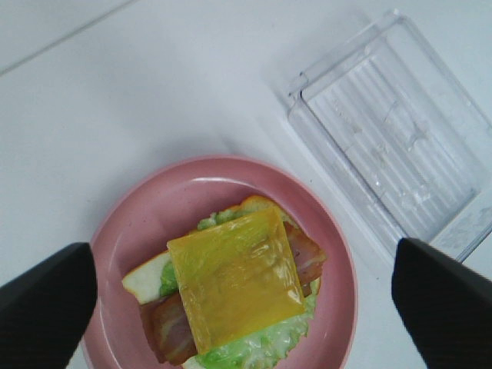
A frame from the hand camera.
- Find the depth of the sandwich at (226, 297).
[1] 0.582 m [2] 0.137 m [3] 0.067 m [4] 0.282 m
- [4] 0.282 m
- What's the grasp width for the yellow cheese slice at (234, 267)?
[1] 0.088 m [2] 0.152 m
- [1] 0.088 m
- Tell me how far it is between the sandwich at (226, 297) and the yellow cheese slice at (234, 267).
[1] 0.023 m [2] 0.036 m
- [1] 0.023 m
